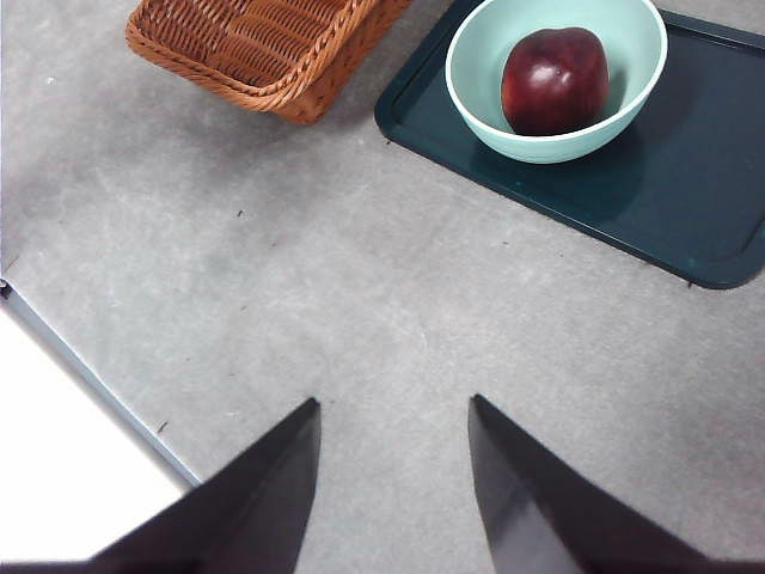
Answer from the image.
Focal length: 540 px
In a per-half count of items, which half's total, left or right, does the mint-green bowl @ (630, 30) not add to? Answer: left
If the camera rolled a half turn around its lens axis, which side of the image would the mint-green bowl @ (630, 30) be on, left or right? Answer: left
